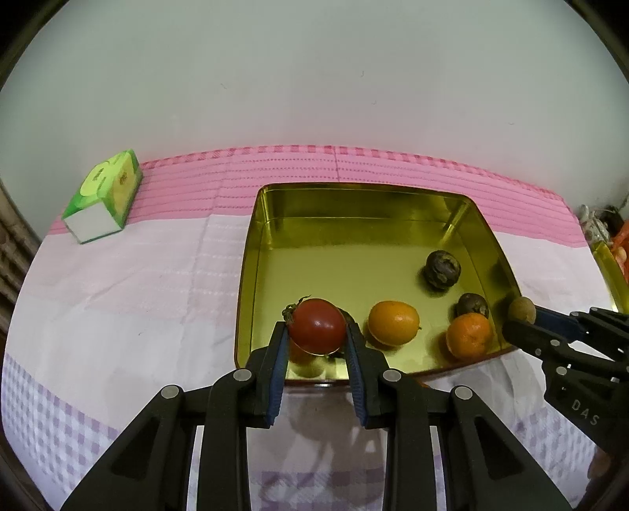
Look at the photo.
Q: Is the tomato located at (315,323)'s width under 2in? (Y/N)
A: Y
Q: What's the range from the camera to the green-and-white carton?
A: about 9.6in
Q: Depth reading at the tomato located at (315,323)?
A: about 4.2in
